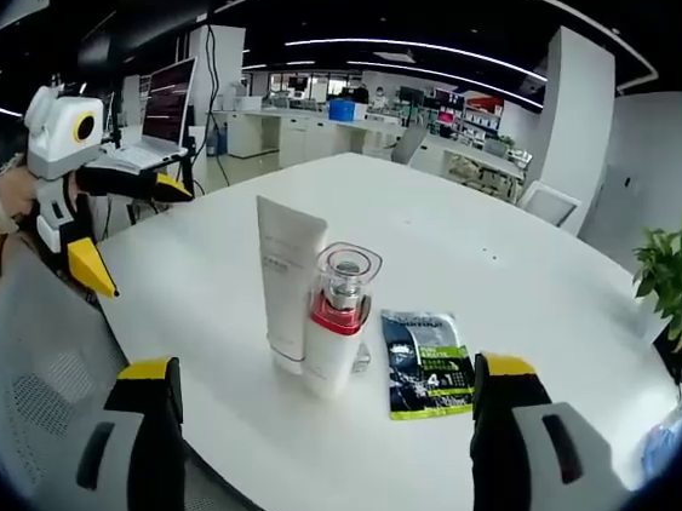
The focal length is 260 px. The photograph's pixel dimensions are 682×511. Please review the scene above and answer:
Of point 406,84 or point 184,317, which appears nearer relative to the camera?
point 184,317

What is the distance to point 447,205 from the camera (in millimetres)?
735

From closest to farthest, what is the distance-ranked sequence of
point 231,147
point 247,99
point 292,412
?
point 292,412, point 247,99, point 231,147

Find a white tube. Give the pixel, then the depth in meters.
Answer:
[288, 282], 0.183 meters

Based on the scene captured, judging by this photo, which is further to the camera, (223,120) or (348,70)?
(348,70)

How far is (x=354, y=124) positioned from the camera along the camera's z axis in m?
2.469

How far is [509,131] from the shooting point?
372.7 centimetres

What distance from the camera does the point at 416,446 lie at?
0.192 metres

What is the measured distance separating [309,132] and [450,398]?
2868 millimetres

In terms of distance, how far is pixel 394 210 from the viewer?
25.22 inches

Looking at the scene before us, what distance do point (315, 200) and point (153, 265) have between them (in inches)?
16.16

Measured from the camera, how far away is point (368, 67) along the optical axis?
464.6cm

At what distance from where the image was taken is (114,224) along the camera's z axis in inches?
45.22

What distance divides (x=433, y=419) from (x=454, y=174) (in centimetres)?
410.9

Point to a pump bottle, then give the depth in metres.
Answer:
(338,319), 0.167 metres

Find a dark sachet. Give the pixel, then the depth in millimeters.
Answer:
(425, 362), 275 millimeters

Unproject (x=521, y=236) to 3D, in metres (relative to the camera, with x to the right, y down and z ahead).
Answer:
(0.553, -0.051, 0.638)

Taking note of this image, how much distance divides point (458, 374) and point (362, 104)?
126.50 inches

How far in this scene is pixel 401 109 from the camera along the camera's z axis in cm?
460.6

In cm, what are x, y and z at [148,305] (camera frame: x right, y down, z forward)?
(-27.1, 7.5, 28.2)
